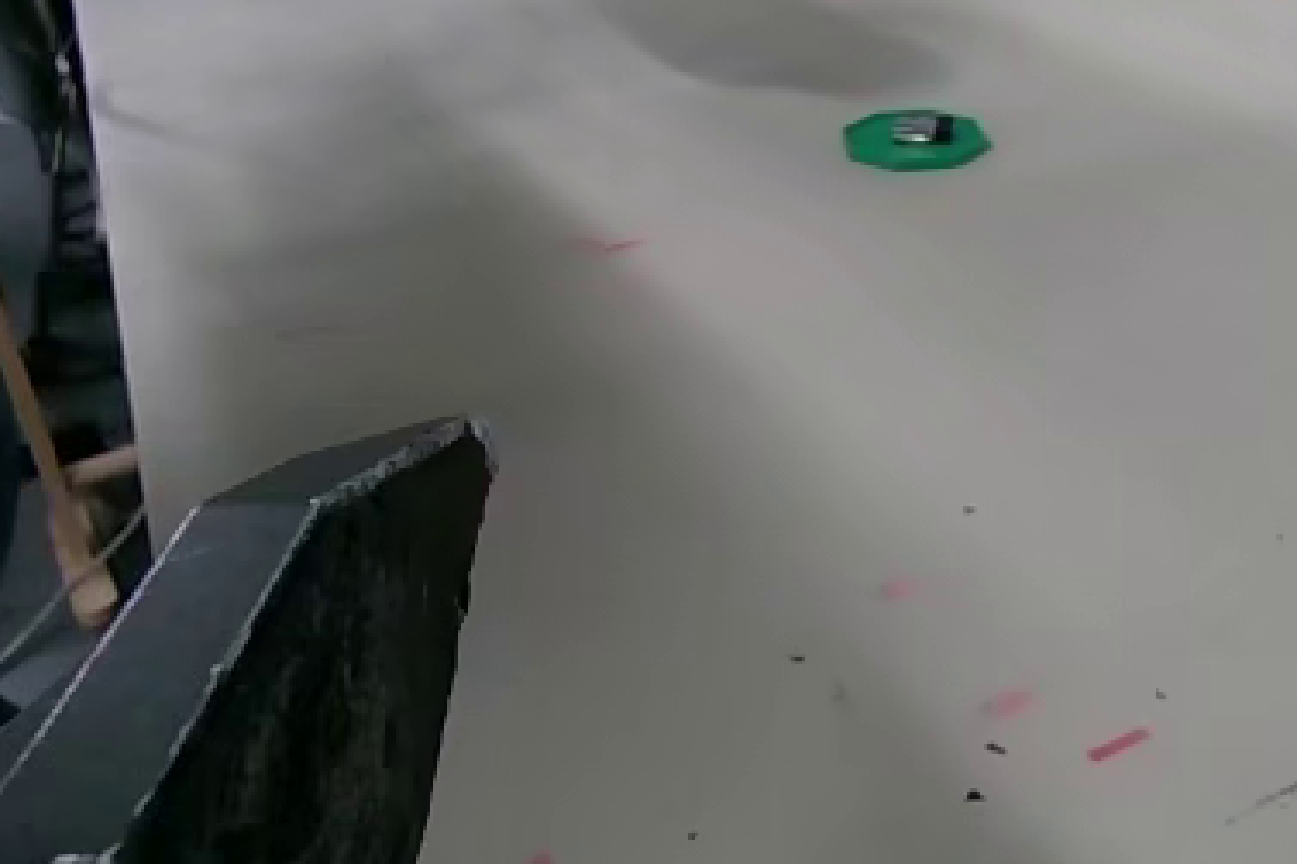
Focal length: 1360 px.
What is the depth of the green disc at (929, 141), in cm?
45.0
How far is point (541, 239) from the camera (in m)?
0.400
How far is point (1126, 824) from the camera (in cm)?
20.5
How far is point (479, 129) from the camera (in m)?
0.474
